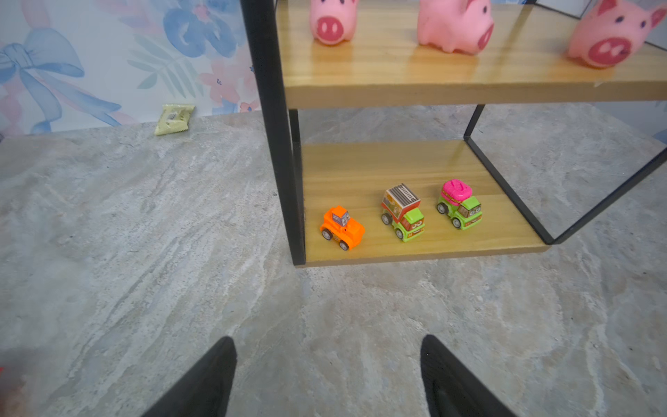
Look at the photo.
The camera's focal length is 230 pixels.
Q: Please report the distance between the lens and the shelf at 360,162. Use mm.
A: Around 347mm
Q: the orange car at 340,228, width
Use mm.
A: Around 32mm
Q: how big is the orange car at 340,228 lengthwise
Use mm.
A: Around 46mm
